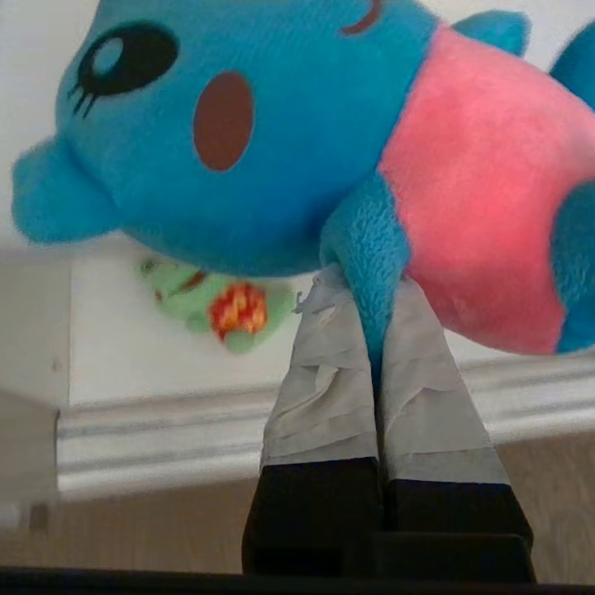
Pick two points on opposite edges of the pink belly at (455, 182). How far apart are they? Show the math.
Physical size ≈ 3.7 cm
Opposite edges: (383, 158), (554, 215)
Size in the image = √((554 − 383)² + (215 − 158)²) = 180 px
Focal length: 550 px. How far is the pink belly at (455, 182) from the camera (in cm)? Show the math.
Distance = focal length × physical size ÷ size in the image = 550 × 3.7 ÷ 180 = 11.3 cm
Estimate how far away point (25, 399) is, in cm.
58.5
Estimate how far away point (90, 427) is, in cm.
68.2
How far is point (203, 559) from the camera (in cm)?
70.5
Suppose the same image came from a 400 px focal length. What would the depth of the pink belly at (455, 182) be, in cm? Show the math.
Distance = focal length × physical size ÷ size in the image = 400 × 3.7 ÷ 180 = 8.2 cm
